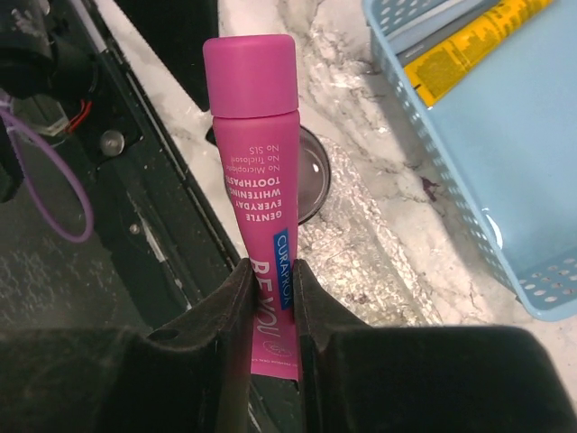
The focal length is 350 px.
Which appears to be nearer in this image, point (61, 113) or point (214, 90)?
point (214, 90)

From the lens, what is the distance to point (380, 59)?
323 millimetres

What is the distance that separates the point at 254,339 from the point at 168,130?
0.32 metres

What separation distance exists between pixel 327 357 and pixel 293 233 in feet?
0.28

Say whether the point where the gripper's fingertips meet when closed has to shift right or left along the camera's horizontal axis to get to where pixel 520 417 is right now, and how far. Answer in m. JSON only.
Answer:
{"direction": "right", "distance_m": 0.025}

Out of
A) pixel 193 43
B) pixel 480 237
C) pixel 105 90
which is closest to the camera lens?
pixel 193 43

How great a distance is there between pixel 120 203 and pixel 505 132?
1.369 feet

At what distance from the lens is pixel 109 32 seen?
40.2 centimetres

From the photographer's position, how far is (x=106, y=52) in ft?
1.32

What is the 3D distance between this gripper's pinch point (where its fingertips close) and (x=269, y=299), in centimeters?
2.0

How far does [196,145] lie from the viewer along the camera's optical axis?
393 mm

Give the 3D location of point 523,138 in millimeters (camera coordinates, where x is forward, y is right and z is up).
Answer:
(335, 223, 77)

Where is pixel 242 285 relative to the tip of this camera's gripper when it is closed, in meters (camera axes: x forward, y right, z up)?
(-0.039, -0.009, -0.001)

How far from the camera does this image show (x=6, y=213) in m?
0.43

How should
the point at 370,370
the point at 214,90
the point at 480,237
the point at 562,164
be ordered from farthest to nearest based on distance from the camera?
the point at 562,164, the point at 480,237, the point at 214,90, the point at 370,370

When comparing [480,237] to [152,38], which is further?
[480,237]

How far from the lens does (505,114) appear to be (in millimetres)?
336

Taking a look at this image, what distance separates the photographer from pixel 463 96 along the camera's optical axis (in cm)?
34.2

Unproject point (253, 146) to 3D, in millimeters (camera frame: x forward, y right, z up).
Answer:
(107, -11, 22)

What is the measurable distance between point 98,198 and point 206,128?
0.15 metres

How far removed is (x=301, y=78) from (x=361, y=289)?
22.9 cm

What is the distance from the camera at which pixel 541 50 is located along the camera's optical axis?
328 mm

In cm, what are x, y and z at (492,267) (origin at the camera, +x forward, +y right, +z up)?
(33.1, 19.0, -4.6)

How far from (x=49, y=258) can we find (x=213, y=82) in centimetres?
43.6

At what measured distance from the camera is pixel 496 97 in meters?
0.34

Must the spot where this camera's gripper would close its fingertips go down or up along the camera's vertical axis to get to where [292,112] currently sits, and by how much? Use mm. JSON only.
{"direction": "up", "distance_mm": 53}

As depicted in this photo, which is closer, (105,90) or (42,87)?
(42,87)
